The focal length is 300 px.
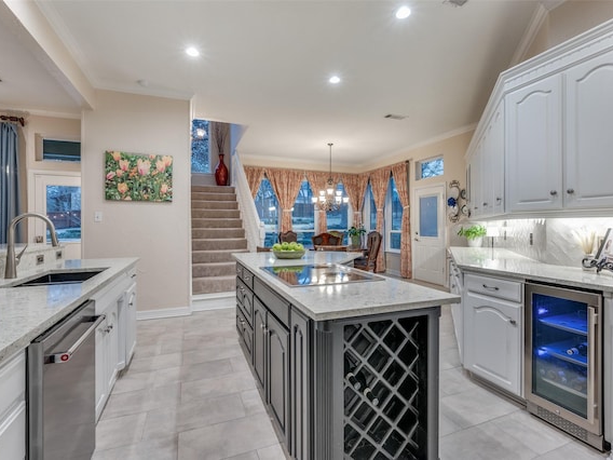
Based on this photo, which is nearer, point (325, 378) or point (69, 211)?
point (325, 378)

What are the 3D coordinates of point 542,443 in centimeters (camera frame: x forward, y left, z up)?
(175, -136, -123)

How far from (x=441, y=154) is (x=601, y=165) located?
14.6 feet

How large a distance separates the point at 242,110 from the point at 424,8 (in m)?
2.95

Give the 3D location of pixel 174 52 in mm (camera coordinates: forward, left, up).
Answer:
(3099, 1355, 1820)

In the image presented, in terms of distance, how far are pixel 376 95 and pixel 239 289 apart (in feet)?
10.3

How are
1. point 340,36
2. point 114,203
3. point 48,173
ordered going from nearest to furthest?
1. point 340,36
2. point 114,203
3. point 48,173

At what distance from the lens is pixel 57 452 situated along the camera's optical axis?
1.14m

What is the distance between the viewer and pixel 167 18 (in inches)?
102

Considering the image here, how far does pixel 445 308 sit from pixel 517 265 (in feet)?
8.54

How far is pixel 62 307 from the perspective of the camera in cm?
123

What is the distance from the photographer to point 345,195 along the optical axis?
28.2 ft

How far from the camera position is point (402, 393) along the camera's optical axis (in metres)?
1.43

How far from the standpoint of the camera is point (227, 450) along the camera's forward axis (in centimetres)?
169

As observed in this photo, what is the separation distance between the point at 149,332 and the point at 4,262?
1.91 metres

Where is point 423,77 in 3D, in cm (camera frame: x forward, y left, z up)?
(362, -140, 182)

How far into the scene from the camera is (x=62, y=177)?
4658mm

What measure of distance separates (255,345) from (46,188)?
4.57 meters

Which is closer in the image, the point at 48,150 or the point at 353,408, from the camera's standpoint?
the point at 353,408

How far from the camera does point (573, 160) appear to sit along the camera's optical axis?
2003 millimetres

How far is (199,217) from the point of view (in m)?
6.03

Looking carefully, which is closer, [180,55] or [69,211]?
[180,55]

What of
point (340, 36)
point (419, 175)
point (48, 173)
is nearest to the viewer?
point (340, 36)
